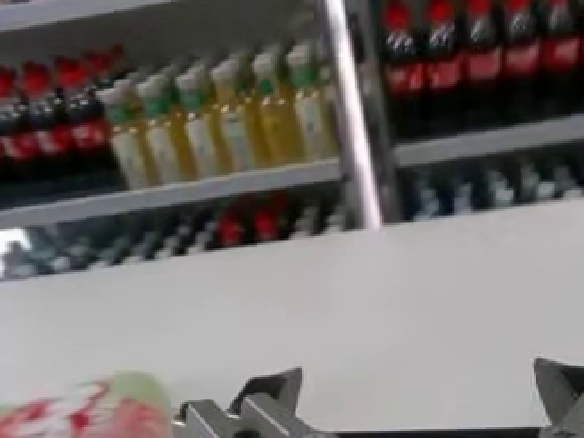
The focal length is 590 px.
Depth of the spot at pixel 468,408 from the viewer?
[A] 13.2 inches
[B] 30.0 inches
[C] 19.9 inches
[A]
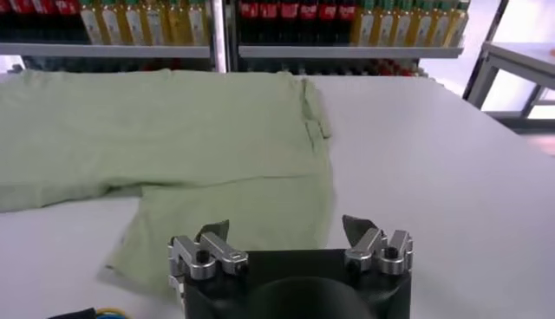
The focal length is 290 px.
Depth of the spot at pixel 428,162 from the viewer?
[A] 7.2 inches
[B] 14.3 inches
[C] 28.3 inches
[B]
